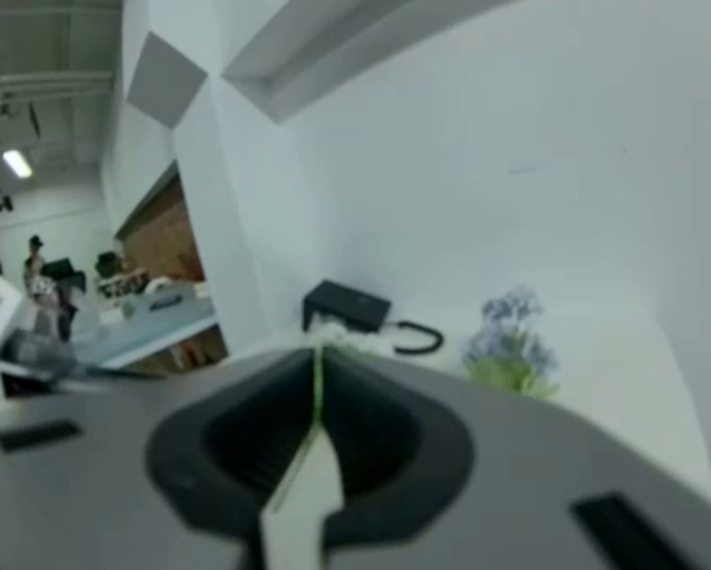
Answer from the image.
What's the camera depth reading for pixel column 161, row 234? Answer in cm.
188.8 cm

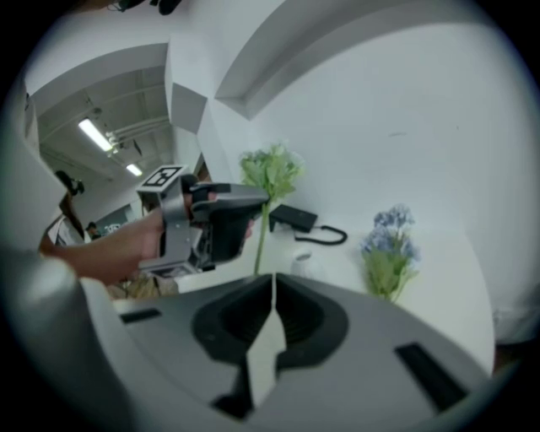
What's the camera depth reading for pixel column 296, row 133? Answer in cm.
44.9 cm

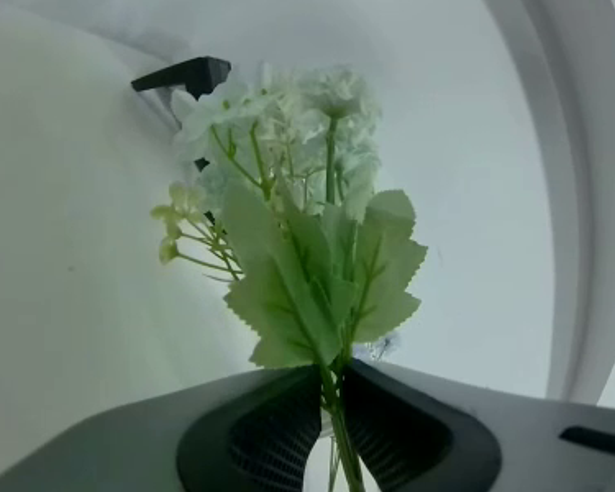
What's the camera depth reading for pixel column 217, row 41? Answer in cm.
34.3 cm

